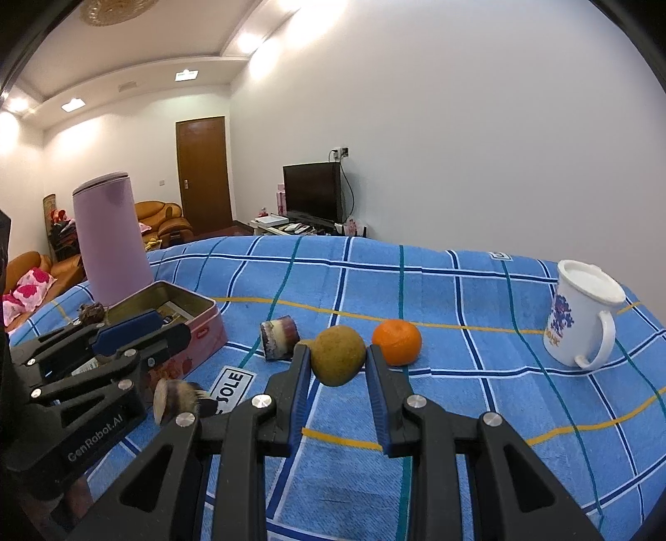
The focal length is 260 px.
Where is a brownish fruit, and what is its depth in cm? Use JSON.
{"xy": [338, 348], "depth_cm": 11.0}
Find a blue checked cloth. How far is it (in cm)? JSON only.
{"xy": [484, 308], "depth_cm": 28.3}
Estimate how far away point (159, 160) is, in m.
3.01
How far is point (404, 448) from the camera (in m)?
0.06
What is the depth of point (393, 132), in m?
1.31
